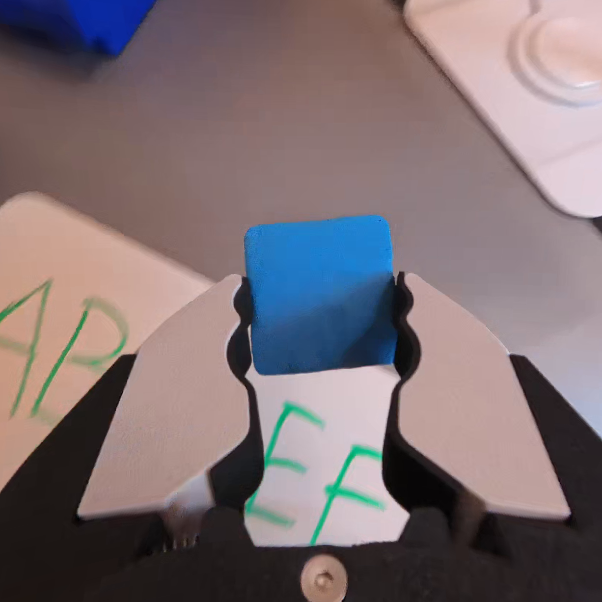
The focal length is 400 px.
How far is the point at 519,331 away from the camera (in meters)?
0.240

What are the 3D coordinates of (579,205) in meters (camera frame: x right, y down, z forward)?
(0.188, -0.064, 0.254)

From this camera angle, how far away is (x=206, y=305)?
0.111m

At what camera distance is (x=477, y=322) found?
0.099 metres

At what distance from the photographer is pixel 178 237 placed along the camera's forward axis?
0.882 ft

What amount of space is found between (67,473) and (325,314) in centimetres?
8.2

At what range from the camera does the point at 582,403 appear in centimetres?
22.7

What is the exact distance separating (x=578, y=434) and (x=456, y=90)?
0.290 metres

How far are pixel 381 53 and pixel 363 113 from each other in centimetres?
5.6

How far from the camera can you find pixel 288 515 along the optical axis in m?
0.221

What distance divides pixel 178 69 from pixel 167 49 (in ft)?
0.070

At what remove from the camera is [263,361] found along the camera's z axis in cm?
13.2

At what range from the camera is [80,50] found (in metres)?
0.314

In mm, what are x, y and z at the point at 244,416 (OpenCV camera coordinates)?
(-10, 22, 77)

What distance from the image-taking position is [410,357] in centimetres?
9.5

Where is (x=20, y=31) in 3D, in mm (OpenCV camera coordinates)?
(-213, -207, 321)
